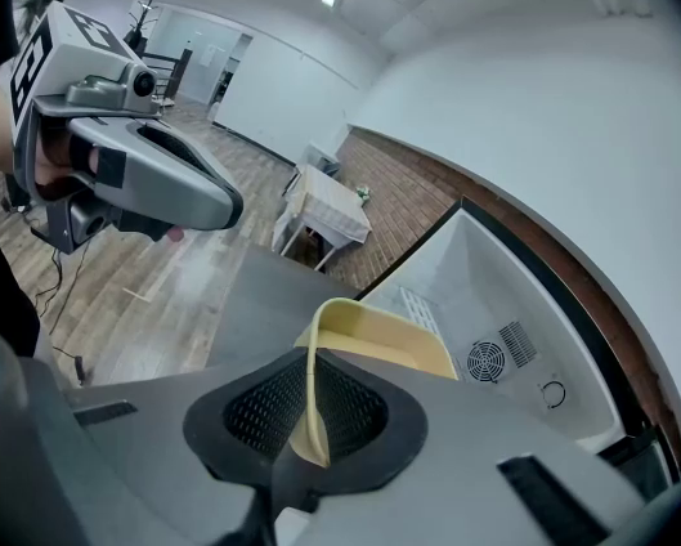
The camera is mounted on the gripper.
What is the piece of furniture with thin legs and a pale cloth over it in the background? A table
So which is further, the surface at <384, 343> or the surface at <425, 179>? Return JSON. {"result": "surface at <425, 179>"}
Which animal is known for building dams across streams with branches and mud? The beaver
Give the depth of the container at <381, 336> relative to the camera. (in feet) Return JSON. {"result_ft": 0.6}
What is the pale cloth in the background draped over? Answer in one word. Table
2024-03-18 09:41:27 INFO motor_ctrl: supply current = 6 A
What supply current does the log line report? 6 A
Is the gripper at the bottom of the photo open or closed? It is closed on the rim of a yellow container.
